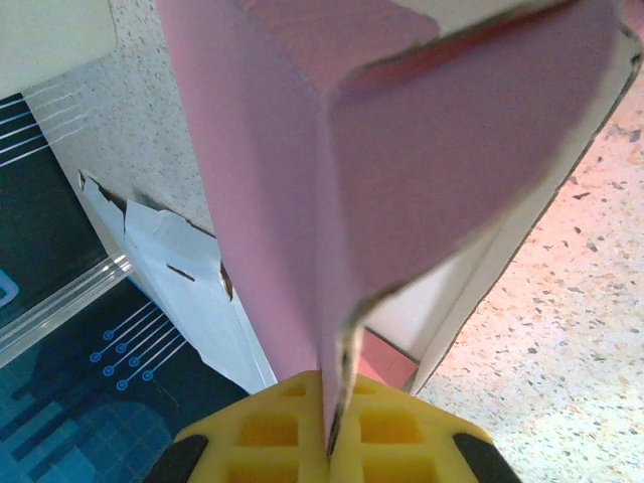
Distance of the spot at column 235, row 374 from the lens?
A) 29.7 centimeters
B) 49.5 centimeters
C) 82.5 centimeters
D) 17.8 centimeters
B

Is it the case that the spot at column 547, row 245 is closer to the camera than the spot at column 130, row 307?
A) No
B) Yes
B

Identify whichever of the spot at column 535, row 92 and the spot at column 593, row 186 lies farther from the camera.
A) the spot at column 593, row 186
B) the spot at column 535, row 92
A

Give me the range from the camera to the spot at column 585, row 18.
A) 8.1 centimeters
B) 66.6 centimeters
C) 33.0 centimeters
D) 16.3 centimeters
A

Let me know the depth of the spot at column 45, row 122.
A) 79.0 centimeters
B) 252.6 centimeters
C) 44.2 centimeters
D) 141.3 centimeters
C

